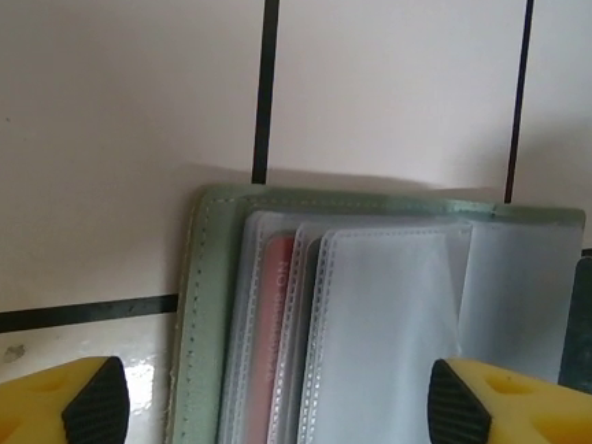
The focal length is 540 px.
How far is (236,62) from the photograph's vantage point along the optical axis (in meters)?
0.12

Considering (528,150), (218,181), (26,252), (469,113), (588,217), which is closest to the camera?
(26,252)

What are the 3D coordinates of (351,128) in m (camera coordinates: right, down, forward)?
(0.014, -0.024, 0.139)

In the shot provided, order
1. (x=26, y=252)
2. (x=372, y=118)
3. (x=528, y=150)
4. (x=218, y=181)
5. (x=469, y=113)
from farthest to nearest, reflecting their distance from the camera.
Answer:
1. (x=528, y=150)
2. (x=469, y=113)
3. (x=372, y=118)
4. (x=218, y=181)
5. (x=26, y=252)

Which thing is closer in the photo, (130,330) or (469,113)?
(130,330)

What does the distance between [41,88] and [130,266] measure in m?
0.04

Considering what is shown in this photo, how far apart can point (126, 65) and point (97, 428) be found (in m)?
0.07

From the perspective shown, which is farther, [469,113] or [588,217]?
[588,217]

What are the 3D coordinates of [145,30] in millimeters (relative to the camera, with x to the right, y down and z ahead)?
(-30, -38, 103)

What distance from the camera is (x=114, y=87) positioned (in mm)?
102

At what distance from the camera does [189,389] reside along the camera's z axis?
123 mm

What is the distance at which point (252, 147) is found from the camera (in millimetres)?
123

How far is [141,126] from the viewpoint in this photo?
0.350 feet

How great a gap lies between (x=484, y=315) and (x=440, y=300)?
34mm

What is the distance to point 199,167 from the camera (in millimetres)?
116

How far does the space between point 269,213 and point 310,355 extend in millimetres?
33

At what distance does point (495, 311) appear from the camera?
0.18m

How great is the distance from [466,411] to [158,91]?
8.0 cm

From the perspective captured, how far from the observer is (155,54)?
0.10 meters

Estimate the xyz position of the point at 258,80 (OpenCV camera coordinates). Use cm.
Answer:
(-0.9, -3.2, 12.1)

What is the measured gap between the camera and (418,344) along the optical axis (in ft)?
0.48

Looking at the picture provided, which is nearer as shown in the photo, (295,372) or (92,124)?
(92,124)

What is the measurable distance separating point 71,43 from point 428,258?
98mm
